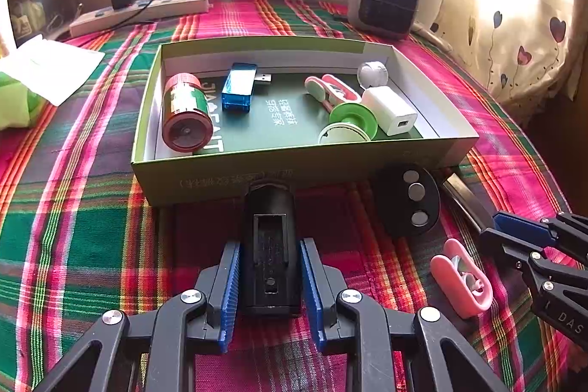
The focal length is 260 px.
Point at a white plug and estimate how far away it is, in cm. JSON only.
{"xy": [390, 110], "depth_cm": 18.2}
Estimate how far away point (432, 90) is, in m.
0.201
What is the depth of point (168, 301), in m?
0.073
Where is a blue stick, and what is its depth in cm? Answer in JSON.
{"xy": [241, 87], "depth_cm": 18.9}
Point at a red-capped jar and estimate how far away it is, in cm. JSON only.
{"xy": [183, 110], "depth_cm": 14.1}
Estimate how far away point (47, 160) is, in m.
0.153
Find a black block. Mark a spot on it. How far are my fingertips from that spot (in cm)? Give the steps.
Where the fingertips would meet: pixel (267, 247), depth ≈ 13.1 cm
Black block: pixel (269, 255), depth ≈ 10.6 cm
Ahead = object depth - fingertip depth = 10.6 - 13.1 = -2.5 cm
Right of the fingertips ≈ 0.1 cm
Down from the fingertips ≈ -0.2 cm
Total distance = sqrt(ahead^2 + right^2 + down^2) = sqrt((-2.5)^2 + 0.1^2 + (-0.2)^2) = 2.5 cm
